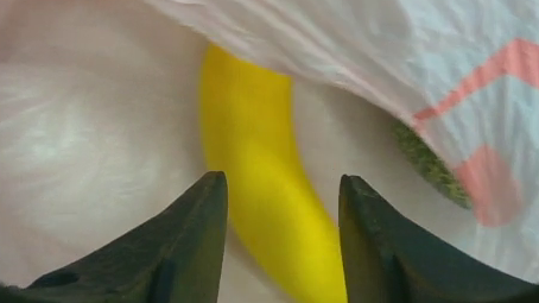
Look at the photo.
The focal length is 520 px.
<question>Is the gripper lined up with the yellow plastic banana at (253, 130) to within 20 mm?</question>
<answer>no</answer>
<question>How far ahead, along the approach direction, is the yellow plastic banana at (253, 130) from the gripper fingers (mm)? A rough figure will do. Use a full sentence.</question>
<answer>For the fingertips to be even with the yellow plastic banana at (253, 130), the arm must advance 47 mm.</answer>
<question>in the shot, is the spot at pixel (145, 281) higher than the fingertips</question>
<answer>No.</answer>
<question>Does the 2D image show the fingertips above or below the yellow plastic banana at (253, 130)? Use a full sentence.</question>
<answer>In the 2D image, the fingertips are below the yellow plastic banana at (253, 130).</answer>
